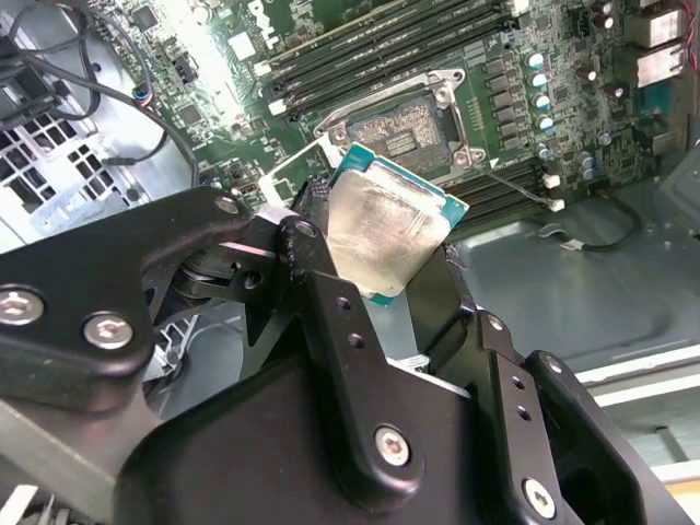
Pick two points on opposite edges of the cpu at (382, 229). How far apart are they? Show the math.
Real size ≈ 4.0 cm
Edges: (328, 199), (428, 256)
Apparent size = √((428 − 328)² + (256 − 199)²) = 115 px
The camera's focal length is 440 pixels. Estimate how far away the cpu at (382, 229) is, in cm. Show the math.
Depth = focal length × real size ÷ apparent size = 440 × 4.0 ÷ 115 = 15.3 cm
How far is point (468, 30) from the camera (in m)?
0.252
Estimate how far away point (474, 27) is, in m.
0.251
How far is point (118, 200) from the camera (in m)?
0.319
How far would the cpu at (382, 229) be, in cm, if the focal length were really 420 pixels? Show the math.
Depth = focal length × real size ÷ apparent size = 420 × 4.0 ÷ 115 = 14.6 cm
